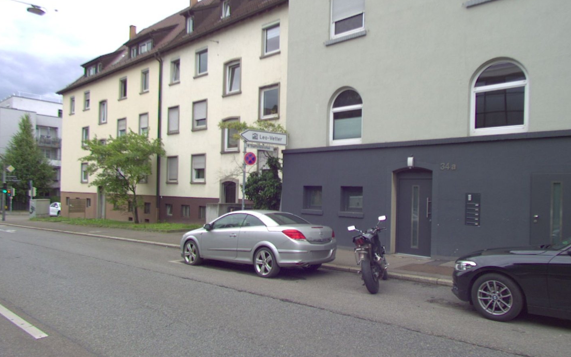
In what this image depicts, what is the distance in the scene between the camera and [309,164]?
42.4 ft

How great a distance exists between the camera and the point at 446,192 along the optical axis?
32.4 ft

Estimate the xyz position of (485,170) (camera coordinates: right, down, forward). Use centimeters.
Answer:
(468, -18, 922)

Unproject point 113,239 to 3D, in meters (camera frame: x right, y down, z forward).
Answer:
(-7.60, 2.60, 17.99)

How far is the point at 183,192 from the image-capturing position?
2345cm

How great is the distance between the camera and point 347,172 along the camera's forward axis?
1189cm

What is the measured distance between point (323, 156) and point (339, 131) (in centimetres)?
94

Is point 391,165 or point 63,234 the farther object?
point 63,234

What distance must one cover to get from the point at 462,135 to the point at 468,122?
0.31 meters

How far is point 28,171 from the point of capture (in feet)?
162

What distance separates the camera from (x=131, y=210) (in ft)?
93.0

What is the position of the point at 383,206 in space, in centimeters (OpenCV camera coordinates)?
(273, 76, 1099)

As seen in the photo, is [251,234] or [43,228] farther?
[43,228]

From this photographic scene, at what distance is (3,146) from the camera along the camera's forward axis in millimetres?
50889

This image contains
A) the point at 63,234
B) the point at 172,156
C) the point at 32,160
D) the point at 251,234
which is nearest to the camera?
the point at 251,234

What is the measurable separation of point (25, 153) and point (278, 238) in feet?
168

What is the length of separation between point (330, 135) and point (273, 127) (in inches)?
247

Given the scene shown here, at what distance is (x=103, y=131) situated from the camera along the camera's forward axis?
3134 centimetres

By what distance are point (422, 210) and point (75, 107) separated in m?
33.8

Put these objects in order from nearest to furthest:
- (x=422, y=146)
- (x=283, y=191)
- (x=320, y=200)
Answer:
(x=422, y=146) → (x=320, y=200) → (x=283, y=191)

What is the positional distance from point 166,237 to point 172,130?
902 cm

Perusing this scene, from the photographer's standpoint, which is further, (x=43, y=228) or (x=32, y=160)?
(x=32, y=160)

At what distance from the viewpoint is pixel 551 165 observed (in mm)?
8309
